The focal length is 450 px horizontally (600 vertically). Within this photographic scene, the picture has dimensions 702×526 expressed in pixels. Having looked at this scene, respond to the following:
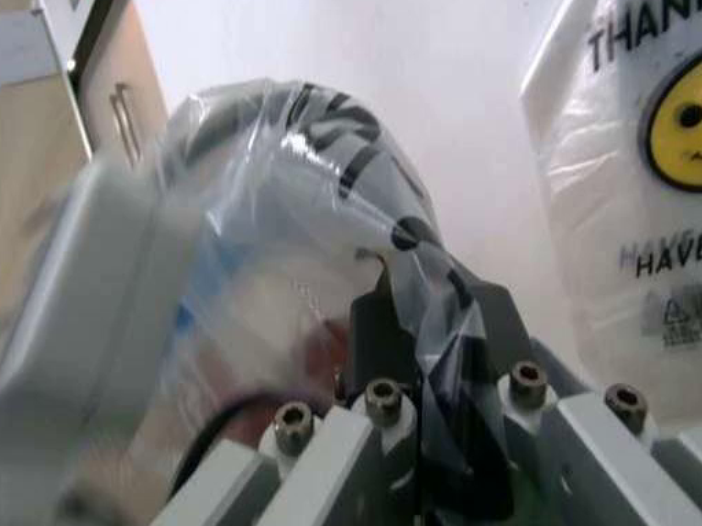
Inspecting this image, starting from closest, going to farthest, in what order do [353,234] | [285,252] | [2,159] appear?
[353,234], [285,252], [2,159]

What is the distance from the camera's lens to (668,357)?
392 mm

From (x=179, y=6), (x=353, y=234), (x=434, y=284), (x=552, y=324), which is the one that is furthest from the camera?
(x=179, y=6)

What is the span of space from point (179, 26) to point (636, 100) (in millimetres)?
735

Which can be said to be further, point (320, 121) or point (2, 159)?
point (2, 159)

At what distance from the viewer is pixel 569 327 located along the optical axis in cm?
45.8

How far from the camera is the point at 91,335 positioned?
0.332ft

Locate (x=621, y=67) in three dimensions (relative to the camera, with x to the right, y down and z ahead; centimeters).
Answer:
(23.7, -12.8, 37.7)

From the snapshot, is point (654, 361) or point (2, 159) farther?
point (2, 159)

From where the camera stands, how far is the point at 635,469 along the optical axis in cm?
6.4

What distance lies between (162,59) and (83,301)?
871mm

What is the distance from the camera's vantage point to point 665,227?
1.228ft

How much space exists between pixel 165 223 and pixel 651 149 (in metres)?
0.410

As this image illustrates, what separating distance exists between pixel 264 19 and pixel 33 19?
178.0 cm

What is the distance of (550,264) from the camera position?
0.459 meters

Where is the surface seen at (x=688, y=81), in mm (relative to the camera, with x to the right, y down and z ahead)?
(280, -113, 354)

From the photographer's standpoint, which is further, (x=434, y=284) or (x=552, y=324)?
(x=552, y=324)

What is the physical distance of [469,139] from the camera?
49.5cm

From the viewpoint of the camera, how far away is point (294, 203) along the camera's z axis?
144 mm

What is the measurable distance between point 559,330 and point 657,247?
117 millimetres

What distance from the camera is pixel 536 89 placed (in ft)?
1.413

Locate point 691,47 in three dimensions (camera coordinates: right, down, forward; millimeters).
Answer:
(280, -133, 351)

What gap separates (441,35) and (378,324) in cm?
44.0
